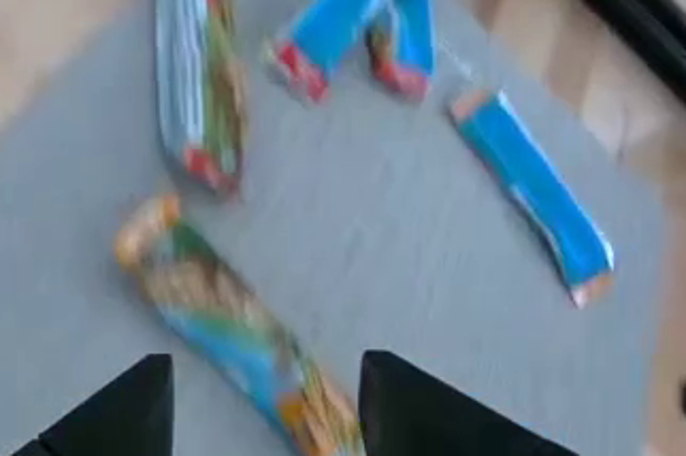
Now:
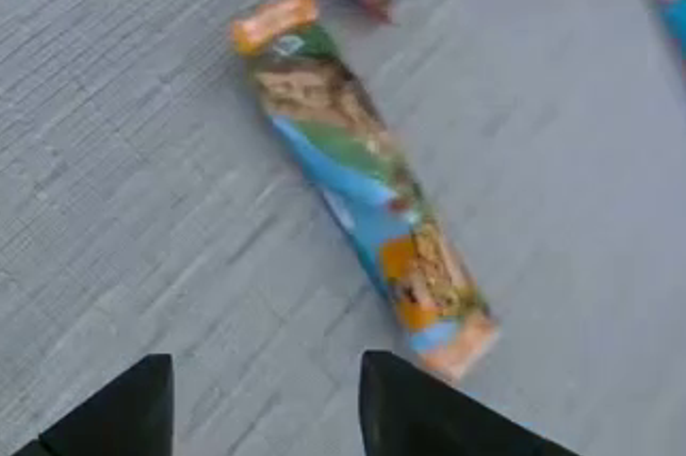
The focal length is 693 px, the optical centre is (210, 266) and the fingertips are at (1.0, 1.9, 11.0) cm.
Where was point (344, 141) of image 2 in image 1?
[226, 319]
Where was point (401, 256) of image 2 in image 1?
[296, 410]
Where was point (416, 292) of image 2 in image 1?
[315, 437]
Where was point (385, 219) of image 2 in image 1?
[277, 380]
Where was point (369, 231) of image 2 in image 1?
[266, 393]
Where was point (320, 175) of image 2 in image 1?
[215, 353]
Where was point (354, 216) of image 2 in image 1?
[250, 382]
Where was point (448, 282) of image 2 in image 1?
[338, 423]
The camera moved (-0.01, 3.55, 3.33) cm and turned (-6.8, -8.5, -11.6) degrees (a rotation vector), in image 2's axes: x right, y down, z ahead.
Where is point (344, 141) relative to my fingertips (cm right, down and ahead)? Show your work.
In image 1: (226, 319)
Lens distortion: small
With the camera's turn undone = (226, 319) rotated by (6.8, 8.5, 11.6) degrees = (326, 250)
Disparity in y = 250 − 141 = 109 px
Pixels from centre = 250 − 266 = -16 px
Depth = (focal length × move down − pixels from centre × move ahead) ÷ disparity = (693 × 3.55 − (-16) × 3.33) ÷ 109 = (2460.15 − (-53.28)) ÷ 109 = 2513.43 ÷ 109 = 23.1 cm
Right of the camera = (x − centre x) × depth ÷ focal length = (344 − 210) × 23.1 ÷ 693 = 4.5 cm
Down from the camera = (y − centre y) × depth ÷ focal length = (141 − 266) × 23.1 ÷ 693 = -4.2 cm
Offset = (right, down, depth) − fingertips = (4.5, -4.2, 23.1) − (1.0, 1.9, 11.0) = (3.5, -6.1, 12.1) cm
Is that point where the fingertips would close? no
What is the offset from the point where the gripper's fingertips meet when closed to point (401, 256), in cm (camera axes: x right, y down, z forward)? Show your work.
In image 1: (296, 410)
Lens distortion: small
With the camera's turn undone = (296, 410) rotated by (6.8, 8.5, 11.6) degrees = (377, 354)
Disparity in y = 354 − 256 = 98 px
Pixels from centre = 354 − 266 = 88 px
Depth = (focal length × move down − pixels from centre × move ahead) ÷ disparity = (693 × 3.55 − 88 × 3.33) ÷ 98 = (2460.15 − 293.04) ÷ 98 = 2167.11 ÷ 98 = 22.1 cm
Right of the camera = (x − centre x) × depth ÷ focal length = (401 − 210) × 22.1 ÷ 693 = 6.1 cm
Down from the camera = (y − centre y) × depth ÷ focal length = (256 − 266) × 22.1 ÷ 693 = -0.3 cm
Offset = (right, down, depth) − fingertips = (6.1, -0.3, 22.1) − (1.0, 1.9, 11.0) = (5.1, -2.2, 11.1) cm
Is that point where the fingertips would close? no
